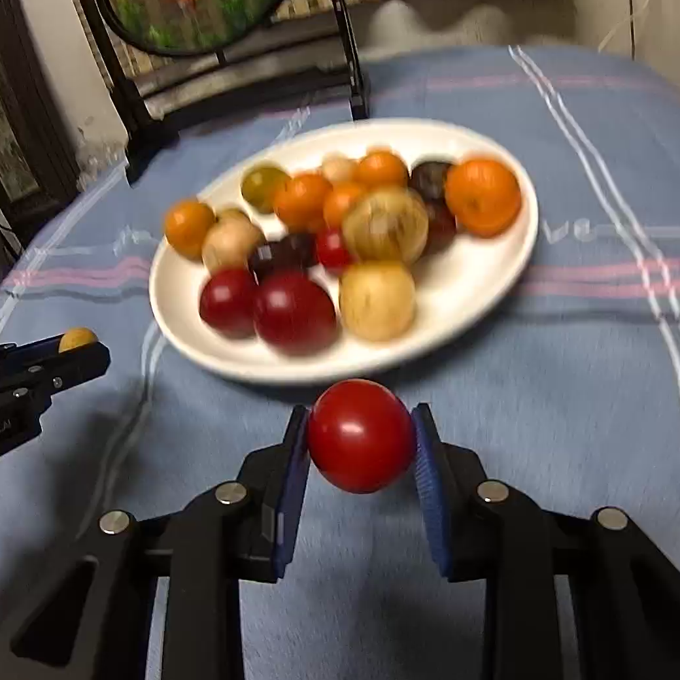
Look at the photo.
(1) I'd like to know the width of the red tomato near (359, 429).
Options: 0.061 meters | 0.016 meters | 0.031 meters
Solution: 0.031 meters
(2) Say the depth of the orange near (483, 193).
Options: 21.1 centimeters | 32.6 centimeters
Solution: 21.1 centimeters
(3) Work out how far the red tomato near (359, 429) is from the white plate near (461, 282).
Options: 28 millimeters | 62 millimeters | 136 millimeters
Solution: 136 millimeters
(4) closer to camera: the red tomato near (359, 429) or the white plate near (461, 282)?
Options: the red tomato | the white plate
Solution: the red tomato
